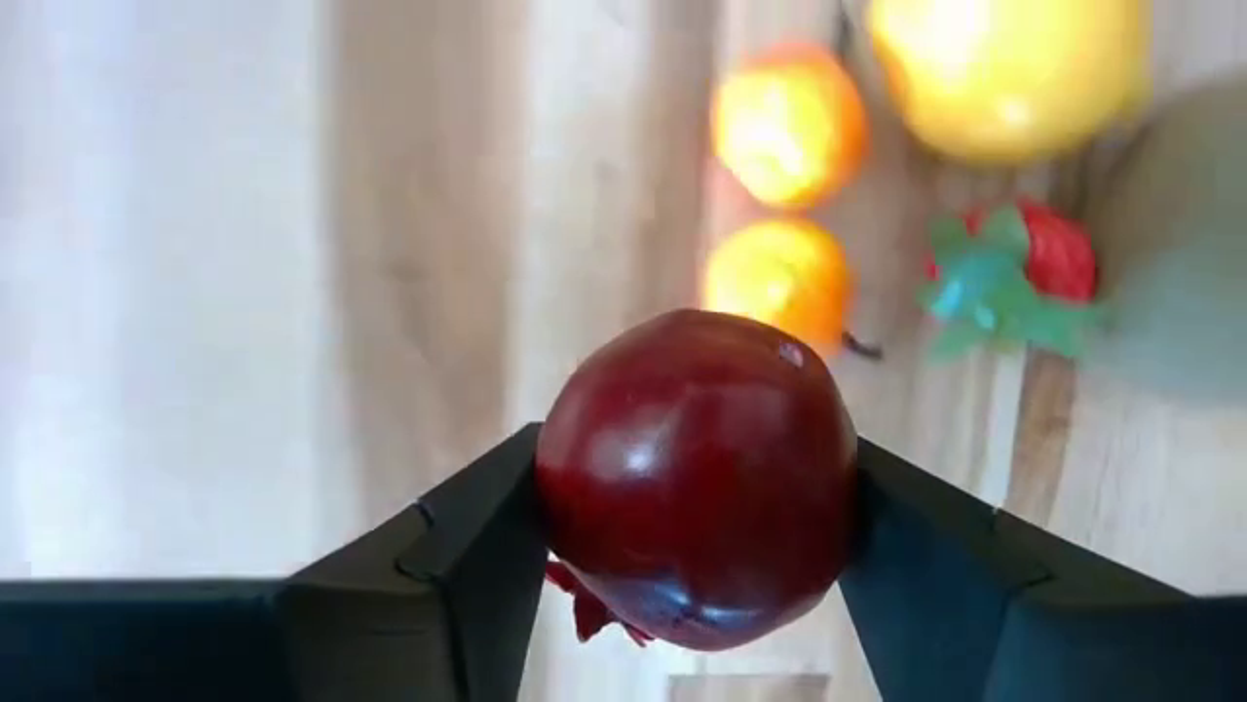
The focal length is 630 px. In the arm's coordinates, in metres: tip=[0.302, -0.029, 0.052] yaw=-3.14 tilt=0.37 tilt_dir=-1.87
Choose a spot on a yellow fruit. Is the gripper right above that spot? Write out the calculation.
Yellow fruit: at (776, 281)
Where the gripper would land: (685, 466)
Offset right in the image: about 0.021 m
Offset up in the image: about 0.034 m
Image right, in the arm's axes = (cos(yaw), sin(yaw)) = (cos(-3.14), sin(-3.14)) = (-1.000, -0.002)
Image up, in the arm's axes = (-sin(yaw), cos(yaw)) = (0.002, -1.000)
Move = offset right * image right + offset up * image up = 0.021 * (-1.000, -0.002) + 0.034 * (0.002, -1.000) = (-0.021, -0.034) m
New position = tip + move = (0.302, -0.029) + (-0.021, -0.034) = (0.281, -0.063) m
Distance to move = sqrt((-0.021)^2 + (-0.034)^2) = 0.040 m
Lined up (within 0.02 m)? 0.040 >= 0.02, so no
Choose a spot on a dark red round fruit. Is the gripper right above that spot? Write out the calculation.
Dark red round fruit: at (698, 441)
Where the gripper would land: (685, 466)
Offset right in the image: about -0.005 m (measured parallel to the ground, though from here the point appears right of the landing spot)
Offset up in the image: about 0.008 m
Image right, in the arm's axes = (cos(yaw), sin(yaw)) = (cos(-3.14), sin(-3.14)) = (-1.000, -0.002)
Image up, in the arm's axes = (-sin(yaw), cos(yaw)) = (0.002, -1.000)
Move = offset right * image right + offset up * image up = -0.005 * (-1.000, -0.002) + 0.008 * (0.002, -1.000) = (0.005, -0.008) m
New position = tip + move = (0.302, -0.029) + (0.005, -0.008) = (0.307, -0.037) m
Distance to move = sqrt(0.005^2 + (-0.008)^2) = 0.009 m
Lined up (within 0.02 m)? 0.009 < 0.02, so yes
